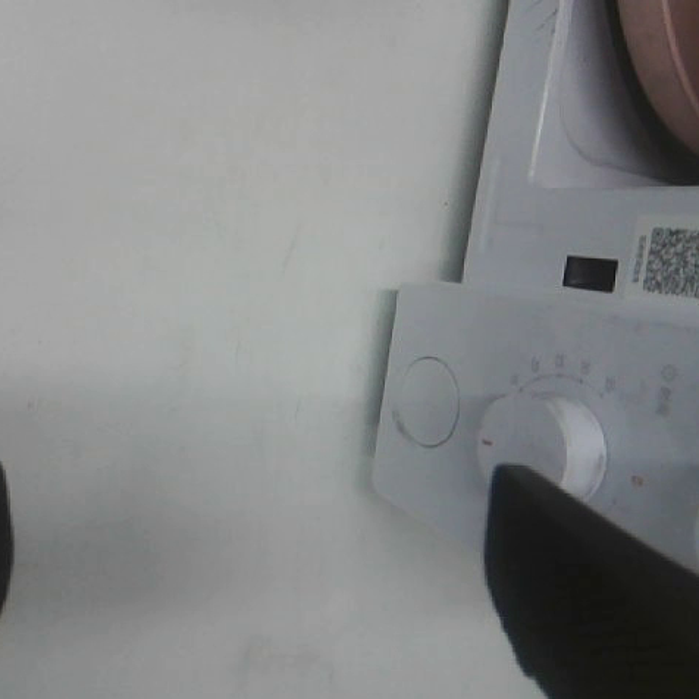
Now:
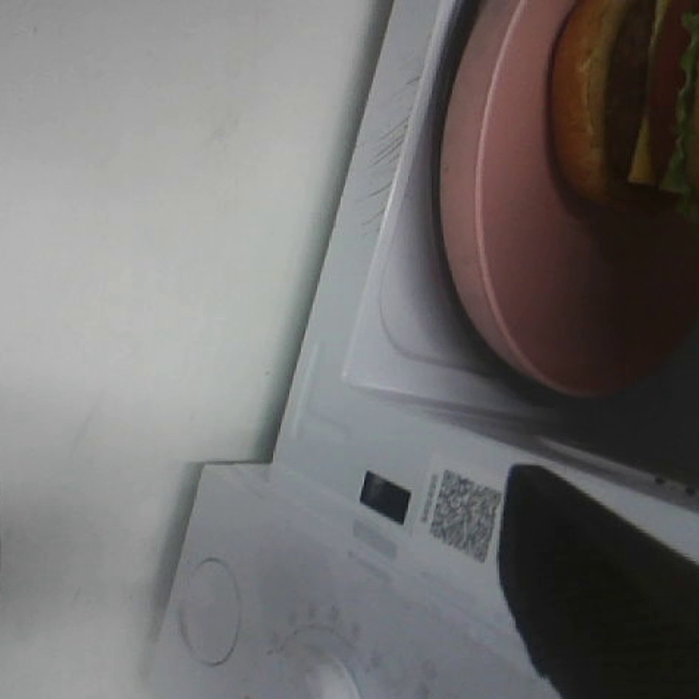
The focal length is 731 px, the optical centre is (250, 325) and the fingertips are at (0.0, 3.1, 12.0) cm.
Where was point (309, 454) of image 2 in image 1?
[501, 261]
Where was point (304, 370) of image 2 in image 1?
[487, 186]
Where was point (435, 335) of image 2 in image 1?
[614, 137]
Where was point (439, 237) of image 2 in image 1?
[616, 23]
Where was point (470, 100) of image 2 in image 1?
out of view
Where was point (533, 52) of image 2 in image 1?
out of view
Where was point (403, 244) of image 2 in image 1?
[577, 43]
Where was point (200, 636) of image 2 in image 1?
[419, 426]
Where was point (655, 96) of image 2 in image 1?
out of view
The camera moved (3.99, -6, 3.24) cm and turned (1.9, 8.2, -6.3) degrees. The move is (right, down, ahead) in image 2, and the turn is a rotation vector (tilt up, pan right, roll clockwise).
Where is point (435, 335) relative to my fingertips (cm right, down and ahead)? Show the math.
In image 1: (614, 137)
Lens distortion: small
Corrected for the turn = (614, 137) rotated by (-1.9, -8.2, 6.3) degrees = (505, 206)
Parallax in y = 206 - 335 = -129 px
Pixels from centre = 206 - 325 = -119 px
Depth = (focal length · move down - pixels from centre · move ahead) / parallax = (731 · (-6) - (-119) · 3.24) / (-129) = (-4386 - (-385.56)) / (-129) = -4000.44 / (-129) = 31.0 cm
Right of the camera = (x - centre x) · depth / focal length = (435 - 250) · 31.0 / 731 = 7.8 cm
Down from the camera = (y - centre y) · depth / focal length = (335 - 325) · 31.0 / 731 = 0.4 cm
From the fingertips = (right, down, depth) - fingertips = (7.8, 0.4, 31.0) - (0.0, 3.1, 12.0) = (7.8, -2.7, 19.0) cm
Between the fingers? no
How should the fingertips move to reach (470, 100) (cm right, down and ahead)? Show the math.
In image 1: out of view, so can't triangulate
Estimated depth ≈ 25.7 cm
Right of the camera = (x - centre x) · depth / focal length = (470 - 250) · 25.7 / 731 = 7.7 cm
Down from the camera = (y - centre y) · depth / focal length = (100 - 325) · 25.7 / 731 = -7.9 cm
From the fingertips = (right, down, depth) - fingertips = (7.7, -7.9, 25.7) - (0.0, 3.1, 12.0) = (7.7, -11.0, 13.7) cm
Between the fingers? no
